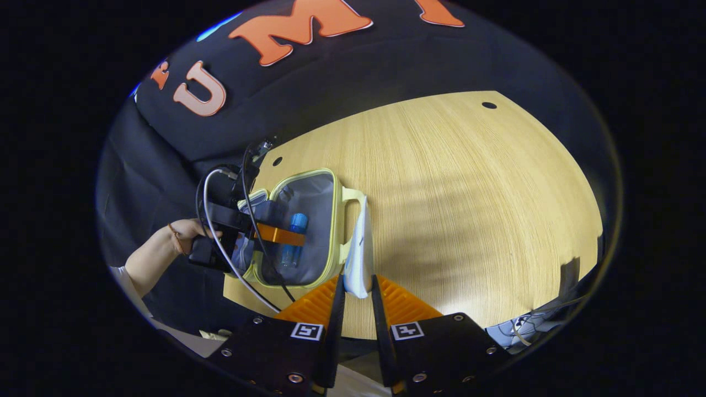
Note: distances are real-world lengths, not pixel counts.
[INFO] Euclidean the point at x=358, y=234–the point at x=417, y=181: 0.29 m
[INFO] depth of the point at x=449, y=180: 0.34 m
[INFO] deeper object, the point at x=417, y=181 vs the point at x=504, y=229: the point at x=417, y=181
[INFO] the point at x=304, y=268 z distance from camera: 0.35 m
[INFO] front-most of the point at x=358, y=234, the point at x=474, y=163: the point at x=358, y=234
